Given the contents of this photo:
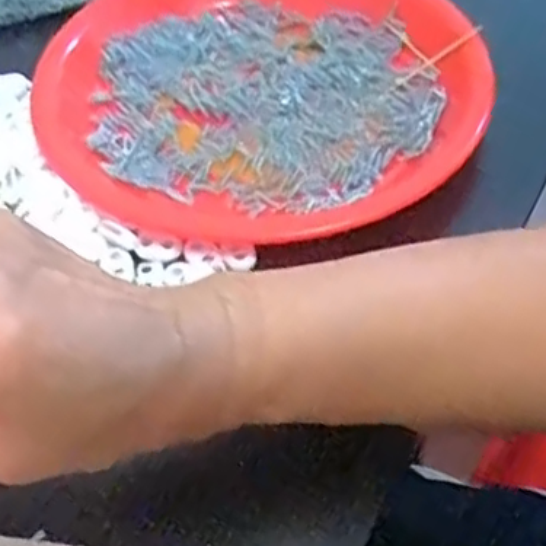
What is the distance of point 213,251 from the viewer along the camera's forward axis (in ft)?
1.239

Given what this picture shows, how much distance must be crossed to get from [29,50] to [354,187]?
24.3 cm

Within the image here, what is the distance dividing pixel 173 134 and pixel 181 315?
190 mm

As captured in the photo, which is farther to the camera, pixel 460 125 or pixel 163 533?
pixel 460 125

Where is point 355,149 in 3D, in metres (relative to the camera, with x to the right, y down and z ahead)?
(0.041, -0.061, 0.417)

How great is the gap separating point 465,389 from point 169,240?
157mm

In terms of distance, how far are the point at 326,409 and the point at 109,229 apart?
15.2 centimetres

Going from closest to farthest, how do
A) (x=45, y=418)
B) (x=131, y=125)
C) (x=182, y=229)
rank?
1. (x=45, y=418)
2. (x=182, y=229)
3. (x=131, y=125)

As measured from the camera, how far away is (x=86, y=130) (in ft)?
1.419

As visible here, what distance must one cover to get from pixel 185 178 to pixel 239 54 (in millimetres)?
99

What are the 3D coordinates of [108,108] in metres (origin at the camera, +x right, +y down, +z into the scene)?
(-0.087, -0.087, 0.448)

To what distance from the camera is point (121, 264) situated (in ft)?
1.241

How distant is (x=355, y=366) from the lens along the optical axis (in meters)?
0.281

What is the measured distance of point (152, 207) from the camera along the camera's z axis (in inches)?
15.60

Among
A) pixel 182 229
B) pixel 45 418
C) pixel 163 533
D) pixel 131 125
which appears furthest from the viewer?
pixel 131 125

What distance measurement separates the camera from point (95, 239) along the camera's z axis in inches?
15.07

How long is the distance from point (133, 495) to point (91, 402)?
0.076 metres

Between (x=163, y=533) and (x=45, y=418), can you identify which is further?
(x=163, y=533)

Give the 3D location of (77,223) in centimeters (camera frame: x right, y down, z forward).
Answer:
(-9.0, -2.3, 38.7)

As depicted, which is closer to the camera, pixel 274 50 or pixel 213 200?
pixel 213 200

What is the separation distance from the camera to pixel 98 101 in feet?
1.481

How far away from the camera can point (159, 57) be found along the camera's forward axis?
0.472 metres

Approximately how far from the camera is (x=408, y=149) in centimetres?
41.9
